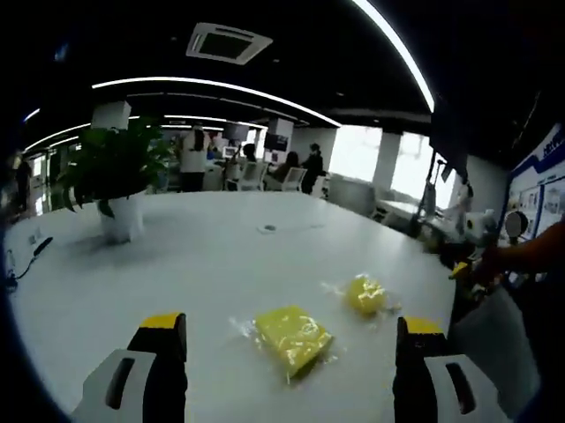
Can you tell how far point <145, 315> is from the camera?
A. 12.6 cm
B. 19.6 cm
B. 19.6 cm
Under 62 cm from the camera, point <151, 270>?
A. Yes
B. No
A. Yes
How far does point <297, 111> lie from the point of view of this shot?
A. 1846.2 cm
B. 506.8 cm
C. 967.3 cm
B. 506.8 cm
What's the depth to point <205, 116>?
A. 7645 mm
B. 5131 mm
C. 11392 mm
B. 5131 mm
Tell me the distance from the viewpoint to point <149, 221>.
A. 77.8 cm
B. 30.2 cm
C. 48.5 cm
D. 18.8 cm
C. 48.5 cm
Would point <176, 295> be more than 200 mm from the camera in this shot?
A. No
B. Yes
B. Yes
